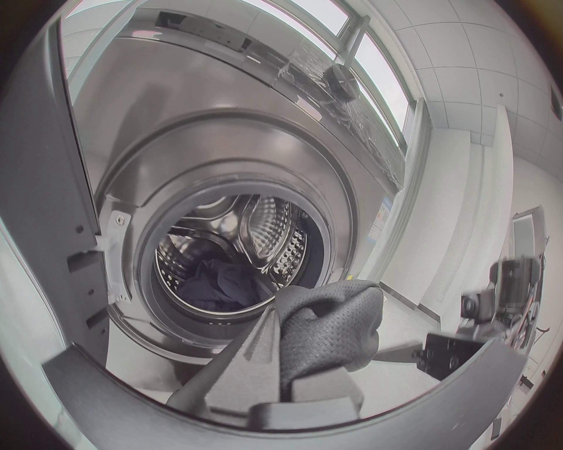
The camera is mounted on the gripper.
Q: Say the depth of the spot at column 354, row 304. [m] Tell me briefly.
A: 0.069 m, roughly.
Q: Need depth of the spot at column 416, row 249 from the camera. [m] Tell me briefly.
A: Roughly 1.654 m from the viewpoint.
Q: Estimate the camera's range to the spot at column 275, row 167. [m] Tell me briefly.
A: Around 0.180 m.
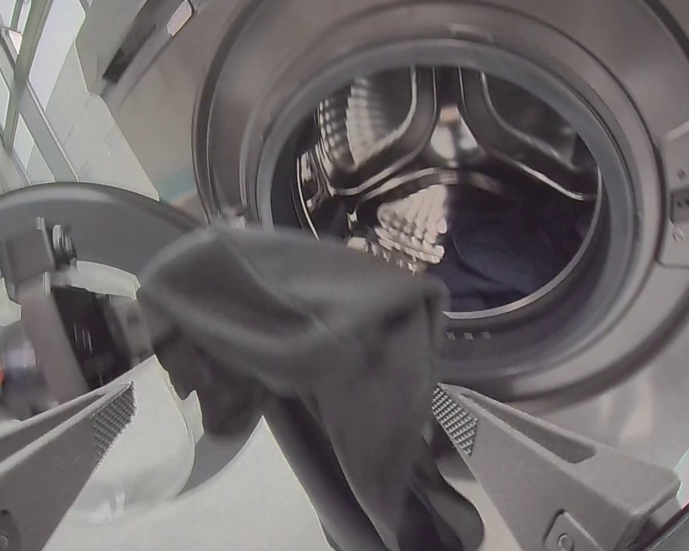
Q: Say the depth of the spot at column 272, row 195. [m] Tell me briefly.
A: 0.282 m, roughly.
Q: Need depth of the spot at column 8, row 336 from the camera. [m] Tell me briefly.
A: Roughly 0.095 m from the viewpoint.
Q: Estimate the camera's range to the spot at column 81, row 120. [m] Tell me briefly.
A: Around 1.418 m.
